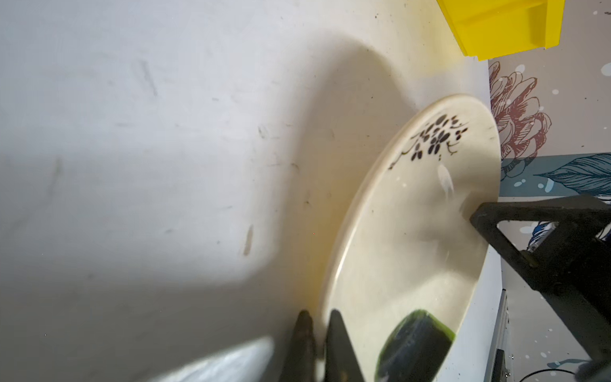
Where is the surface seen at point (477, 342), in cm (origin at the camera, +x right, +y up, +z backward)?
(22.8, -18.6, -35.8)

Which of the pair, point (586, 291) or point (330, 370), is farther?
point (586, 291)

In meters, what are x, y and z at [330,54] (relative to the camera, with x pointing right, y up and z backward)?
(0.011, 0.054, -0.109)

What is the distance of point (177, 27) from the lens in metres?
0.06

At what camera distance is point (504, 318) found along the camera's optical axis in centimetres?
59.4

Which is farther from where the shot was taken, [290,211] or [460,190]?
[460,190]

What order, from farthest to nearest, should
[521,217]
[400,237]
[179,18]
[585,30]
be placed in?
[585,30] > [521,217] > [400,237] > [179,18]

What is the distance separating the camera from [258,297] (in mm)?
87

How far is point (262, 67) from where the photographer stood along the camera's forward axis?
0.08 m

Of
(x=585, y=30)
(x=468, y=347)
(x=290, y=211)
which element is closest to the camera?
(x=290, y=211)

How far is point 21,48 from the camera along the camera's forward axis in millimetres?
45

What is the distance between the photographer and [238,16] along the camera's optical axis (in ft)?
0.25

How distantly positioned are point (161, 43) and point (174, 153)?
23 millimetres

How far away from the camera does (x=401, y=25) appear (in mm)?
176

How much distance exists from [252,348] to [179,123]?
65 mm

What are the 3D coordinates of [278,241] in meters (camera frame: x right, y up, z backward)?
(-0.009, -0.016, -0.091)

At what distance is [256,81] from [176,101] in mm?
26

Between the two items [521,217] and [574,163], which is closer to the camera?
[521,217]

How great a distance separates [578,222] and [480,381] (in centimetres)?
31.2

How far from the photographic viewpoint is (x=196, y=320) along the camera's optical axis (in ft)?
0.23

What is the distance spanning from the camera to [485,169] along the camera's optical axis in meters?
0.16

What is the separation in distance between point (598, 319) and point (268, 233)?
0.19 meters

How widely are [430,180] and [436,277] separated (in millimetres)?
67
